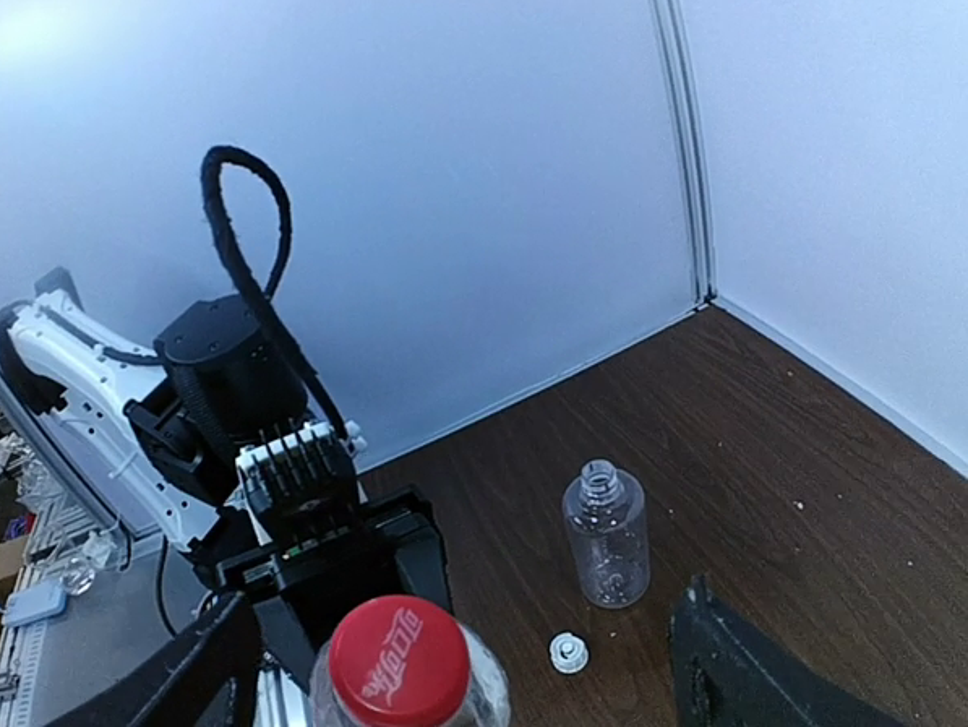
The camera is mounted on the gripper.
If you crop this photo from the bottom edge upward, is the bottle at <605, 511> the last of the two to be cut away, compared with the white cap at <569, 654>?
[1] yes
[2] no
1
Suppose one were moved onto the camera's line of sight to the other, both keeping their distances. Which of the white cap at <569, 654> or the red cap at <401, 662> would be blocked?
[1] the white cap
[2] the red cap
1
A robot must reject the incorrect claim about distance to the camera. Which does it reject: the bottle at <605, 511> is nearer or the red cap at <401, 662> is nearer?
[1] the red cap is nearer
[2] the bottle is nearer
2
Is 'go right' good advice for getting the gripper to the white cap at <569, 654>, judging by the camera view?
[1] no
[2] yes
2
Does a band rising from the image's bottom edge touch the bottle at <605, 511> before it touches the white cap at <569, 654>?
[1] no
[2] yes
1
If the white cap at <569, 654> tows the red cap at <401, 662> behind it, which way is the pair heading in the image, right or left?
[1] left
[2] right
2
